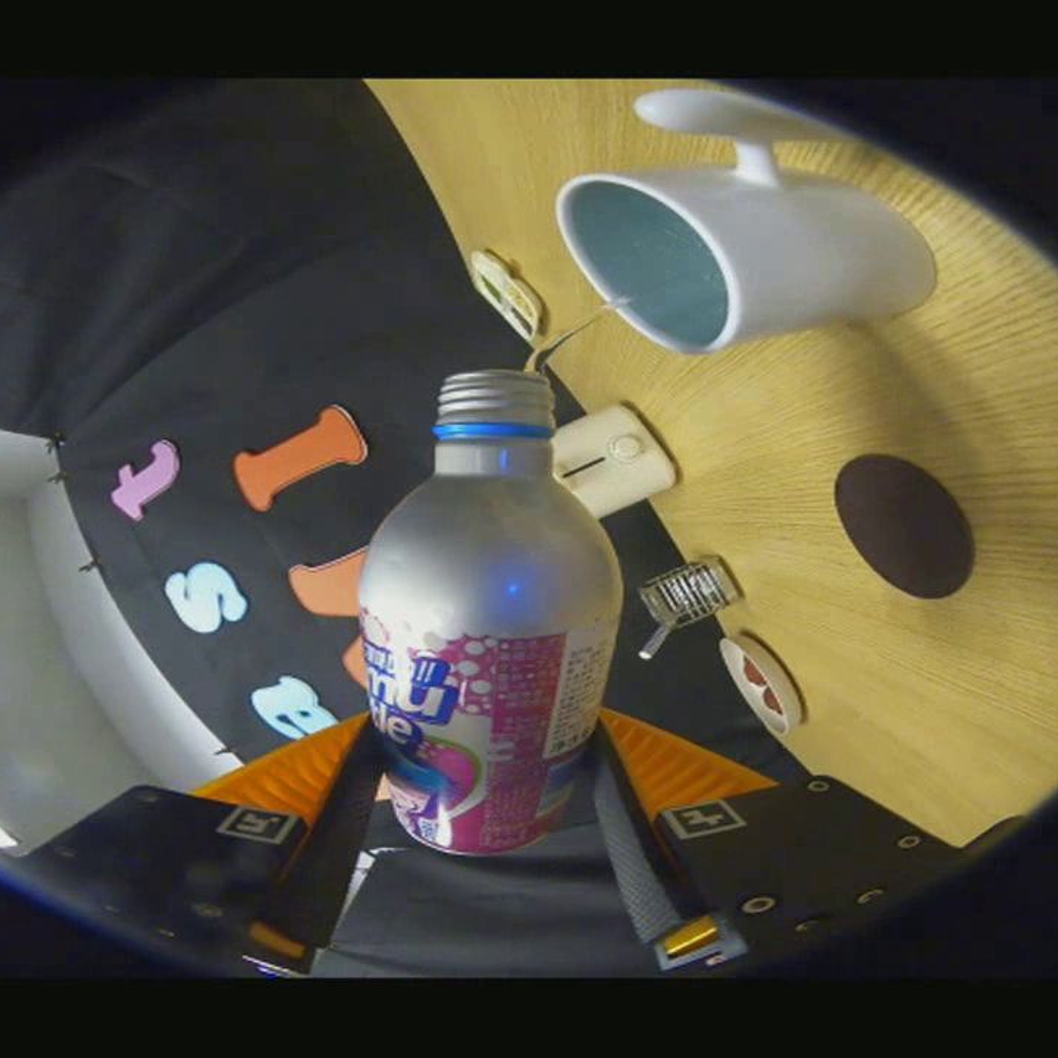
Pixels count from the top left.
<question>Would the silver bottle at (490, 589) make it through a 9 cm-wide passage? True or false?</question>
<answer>true</answer>
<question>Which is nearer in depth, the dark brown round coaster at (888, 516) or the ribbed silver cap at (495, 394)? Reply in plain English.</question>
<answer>The ribbed silver cap is closest.</answer>
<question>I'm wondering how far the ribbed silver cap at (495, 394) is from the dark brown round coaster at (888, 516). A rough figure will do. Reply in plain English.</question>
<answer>Approximately 18 cm.</answer>
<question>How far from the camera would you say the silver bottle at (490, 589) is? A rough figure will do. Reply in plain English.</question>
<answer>Close to 9 cm.</answer>
